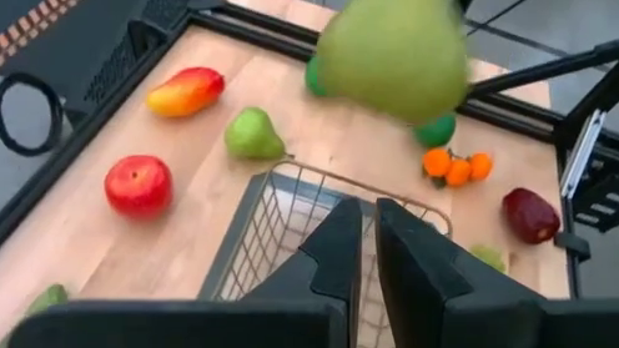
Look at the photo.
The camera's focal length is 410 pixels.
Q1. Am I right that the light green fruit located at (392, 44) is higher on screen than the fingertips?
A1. Yes.

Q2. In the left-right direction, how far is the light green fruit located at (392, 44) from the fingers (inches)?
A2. Right by 0.7 in.

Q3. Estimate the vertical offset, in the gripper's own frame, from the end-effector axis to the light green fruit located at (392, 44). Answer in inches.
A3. Up by 1.4 in.

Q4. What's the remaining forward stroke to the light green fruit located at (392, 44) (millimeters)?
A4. 83 mm.

